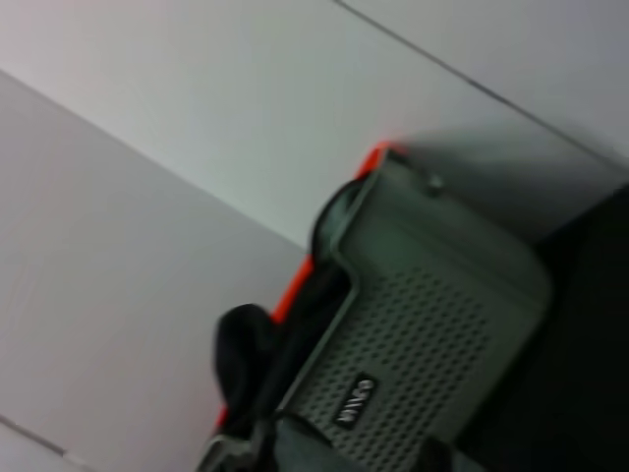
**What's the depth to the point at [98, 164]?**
It's roughly 90.2 cm from the lens.

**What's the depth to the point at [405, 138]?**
It's roughly 68.1 cm from the lens.

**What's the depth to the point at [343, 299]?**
It's roughly 51.2 cm from the lens.

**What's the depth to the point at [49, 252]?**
It's roughly 83.7 cm from the lens.

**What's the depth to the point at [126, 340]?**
It's roughly 82.3 cm from the lens.

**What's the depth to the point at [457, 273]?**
It's roughly 50.7 cm from the lens.

